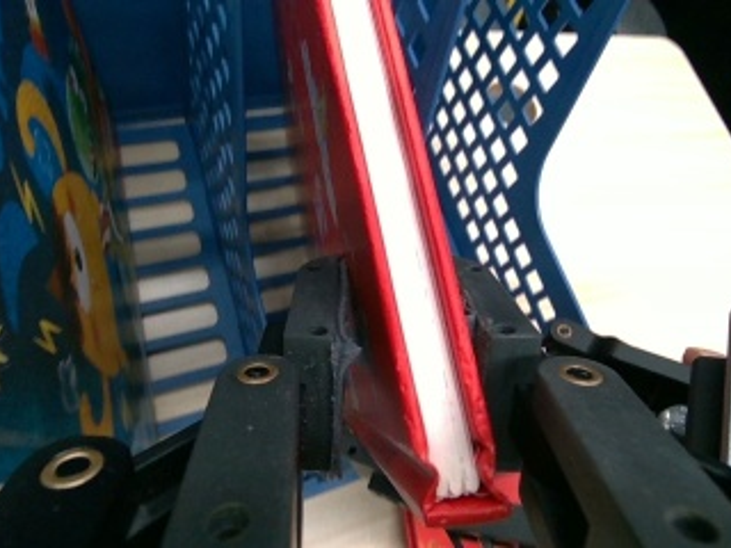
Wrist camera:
Looking through the camera, pixel 444,160 is about 14 inches away.
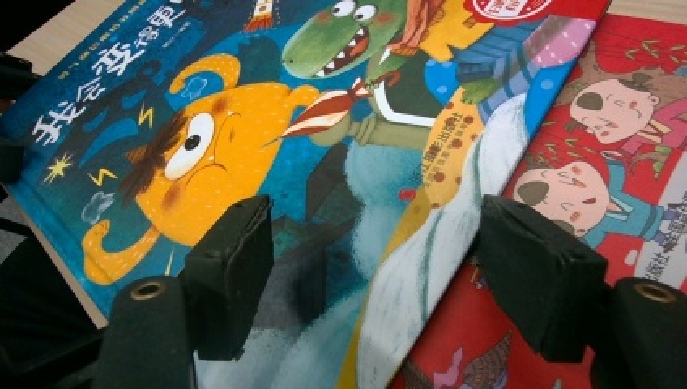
Looking through the camera, pixel 475,128 is about 4 inches away.
